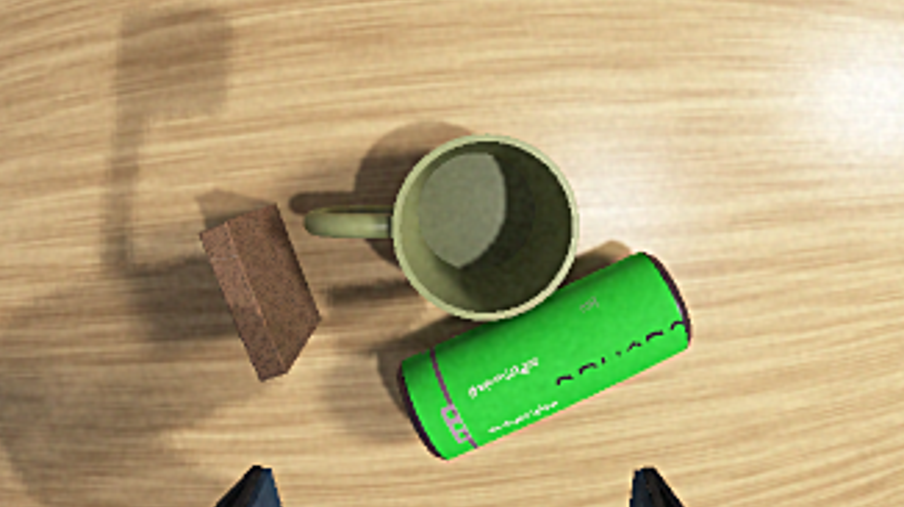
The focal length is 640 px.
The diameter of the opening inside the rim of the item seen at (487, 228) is 0.07 m.
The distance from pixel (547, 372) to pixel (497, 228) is 0.08 m.
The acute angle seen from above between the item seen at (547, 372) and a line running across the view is 25 deg.
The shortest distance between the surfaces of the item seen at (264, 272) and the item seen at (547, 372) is 0.04 m.
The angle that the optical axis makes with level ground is 80 deg.
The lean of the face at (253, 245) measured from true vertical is 0 deg.
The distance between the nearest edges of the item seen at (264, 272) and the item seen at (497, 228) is 0.02 m.
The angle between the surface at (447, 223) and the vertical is 90 deg.
